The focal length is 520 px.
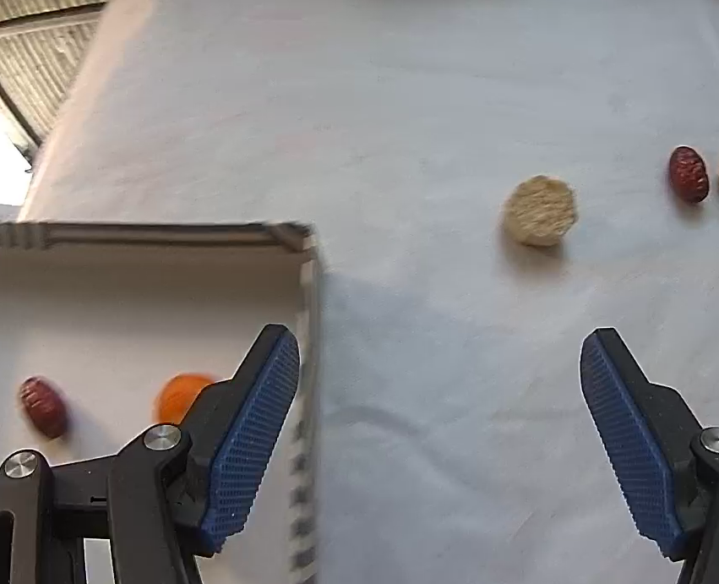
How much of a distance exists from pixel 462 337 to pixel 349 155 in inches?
3.94

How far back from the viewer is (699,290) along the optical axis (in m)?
0.193

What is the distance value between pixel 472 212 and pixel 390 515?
0.424 feet

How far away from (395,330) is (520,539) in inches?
3.69

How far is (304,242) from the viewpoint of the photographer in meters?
0.191

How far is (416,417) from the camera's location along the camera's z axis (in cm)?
18.9

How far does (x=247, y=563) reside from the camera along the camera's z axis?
173 mm

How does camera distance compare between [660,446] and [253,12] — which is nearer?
[660,446]

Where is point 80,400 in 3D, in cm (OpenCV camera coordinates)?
(-12.2, 5.0, 20.1)

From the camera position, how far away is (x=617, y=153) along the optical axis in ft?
0.732

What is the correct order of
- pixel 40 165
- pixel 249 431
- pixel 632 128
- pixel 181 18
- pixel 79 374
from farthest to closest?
1. pixel 181 18
2. pixel 40 165
3. pixel 632 128
4. pixel 79 374
5. pixel 249 431

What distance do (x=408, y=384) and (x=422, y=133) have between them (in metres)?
0.119

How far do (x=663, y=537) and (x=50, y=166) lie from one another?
1.045 feet

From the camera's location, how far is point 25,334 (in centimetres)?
21.4

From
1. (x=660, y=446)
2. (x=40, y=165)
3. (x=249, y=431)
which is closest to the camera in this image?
(x=660, y=446)

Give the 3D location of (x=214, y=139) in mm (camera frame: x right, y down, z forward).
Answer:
(-75, -74, 248)

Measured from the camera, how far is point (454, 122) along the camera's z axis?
238 mm

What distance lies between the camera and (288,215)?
227mm

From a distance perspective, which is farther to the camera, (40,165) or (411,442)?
(40,165)

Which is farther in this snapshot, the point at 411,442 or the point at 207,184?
the point at 207,184

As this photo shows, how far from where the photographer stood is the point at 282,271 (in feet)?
0.682

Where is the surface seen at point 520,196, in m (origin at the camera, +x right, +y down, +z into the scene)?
(0.064, -0.038, 0.198)

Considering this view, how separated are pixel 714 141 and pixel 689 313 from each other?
0.105 m
